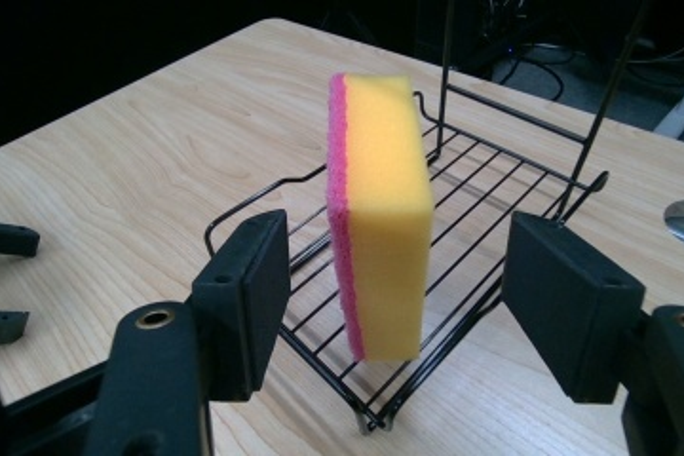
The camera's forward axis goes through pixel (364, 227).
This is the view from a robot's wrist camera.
What would the coordinates of the sponge be in the camera's reference frame (x right, y down, z forward), in centimeters? (0.5, -0.7, 11.1)
